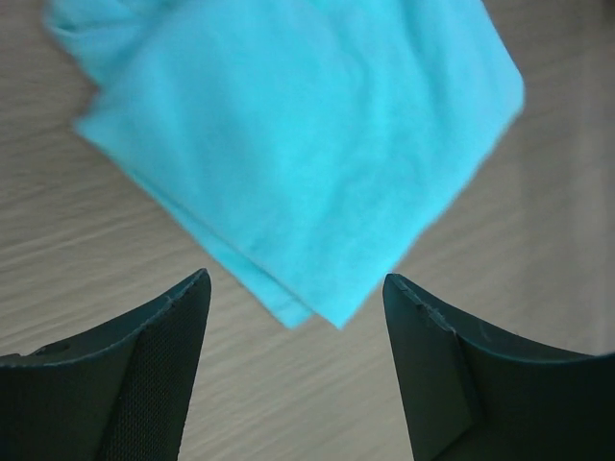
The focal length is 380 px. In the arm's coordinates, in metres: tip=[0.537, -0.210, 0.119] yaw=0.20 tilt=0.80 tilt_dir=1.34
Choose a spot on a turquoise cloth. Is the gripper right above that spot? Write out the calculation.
Turquoise cloth: pixel (304, 132)
Going straight down, the gripper lands at: (245, 241)
Offset right in the picture ~ 0.035 m
Offset up in the picture ~ 0.064 m
Picture right, in the arm's axes = (cos(yaw), sin(yaw)) = (cos(0.20), sin(0.20)) = (0.980, 0.199)
Picture up, in the arm's axes = (-sin(yaw), cos(yaw)) = (-0.199, 0.980)
Move = offset right * picture right + offset up * picture up = 0.035 * (0.980, 0.199) + 0.064 * (-0.199, 0.980) = (0.022, 0.070) m
Goal = tip + move = (0.537, -0.210) + (0.022, 0.070) = (0.559, -0.140) m
Distance to move = sqrt(0.022**2 + 0.070**2) = 0.073 m
Lined up (within 0.02 m)? 0.073 >= 0.02, so no
